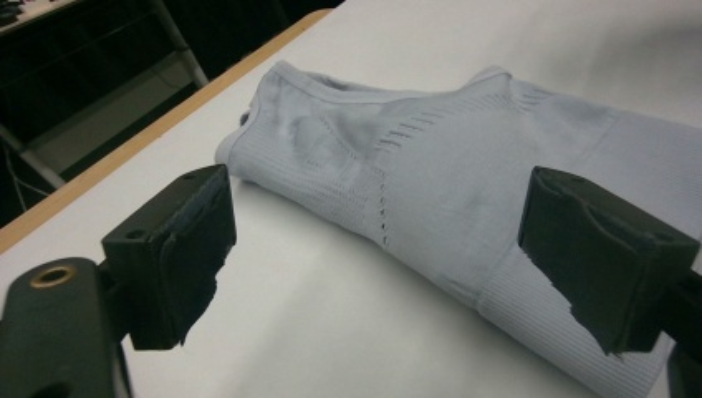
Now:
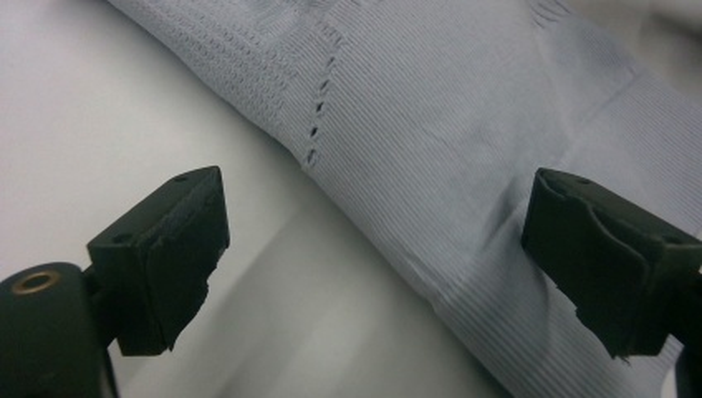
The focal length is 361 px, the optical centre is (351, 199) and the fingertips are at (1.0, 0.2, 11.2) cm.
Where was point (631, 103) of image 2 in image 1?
[618, 138]
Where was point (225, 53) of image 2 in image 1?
[328, 197]
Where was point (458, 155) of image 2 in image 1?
[465, 216]
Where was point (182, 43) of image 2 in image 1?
[305, 198]
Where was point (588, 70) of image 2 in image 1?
[574, 127]
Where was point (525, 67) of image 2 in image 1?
[501, 150]
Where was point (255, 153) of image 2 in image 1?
[358, 250]
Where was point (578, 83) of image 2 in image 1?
[567, 139]
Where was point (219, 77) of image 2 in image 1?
[327, 210]
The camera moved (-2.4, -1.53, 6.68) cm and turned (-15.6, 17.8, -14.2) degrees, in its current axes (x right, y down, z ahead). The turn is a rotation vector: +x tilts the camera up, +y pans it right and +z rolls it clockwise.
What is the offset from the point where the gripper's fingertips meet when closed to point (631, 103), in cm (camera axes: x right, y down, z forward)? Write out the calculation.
Same point in image 1: (618, 138)
Lens distortion: small
With the camera's turn undone = (618, 138) rotated by (15.6, -17.8, 14.2) degrees = (500, 99)
Shift in x = 500 - 631 = -131 px
Pixels from centre = 500 - 351 = 149 px
Depth = (focal length · move right - pixels from centre · move ahead) / shift = (361 · (-2.4) - 149 · 6.68) / (-131) = (-866.4 - 995.32) / (-131) = -1861.72 / (-131) = 14.2 cm
Right of the camera ≈ 11.2 cm
Down from the camera ≈ -3.8 cm
Offset = (right, down, depth) - fingertips = (11.2, -3.8, 14.2) - (1.0, 0.2, 11.2) = (10.2, -4.0, 3.0) cm
Between the fingers? no
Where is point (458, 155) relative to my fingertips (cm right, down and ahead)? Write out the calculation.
Same point in image 1: (465, 216)
Lens distortion: small
With the camera's turn undone = (465, 216) rotated by (15.6, -17.8, 14.2) degrees = (355, 131)
Shift in x = 355 - 458 = -103 px
Pixels from centre = 355 - 351 = 4 px
Depth = (focal length · move right - pixels from centre · move ahead) / shift = (361 · (-2.4) - 4 · 6.68) / (-103) = (-866.4 - 26.72) / (-103) = -893.12 / (-103) = 8.7 cm
Right of the camera = (x - centre x) · depth / focal length = (458 - 351) · 8.7 / 361 = 2.6 cm
Down from the camera = (y - centre y) · depth / focal length = (155 - 199) · 8.7 / 361 = -1.1 cm
Offset = (right, down, depth) - fingertips = (2.6, -1.1, 8.7) - (1.0, 0.2, 11.2) = (1.6, -1.3, -2.5) cm
Between the fingers? no
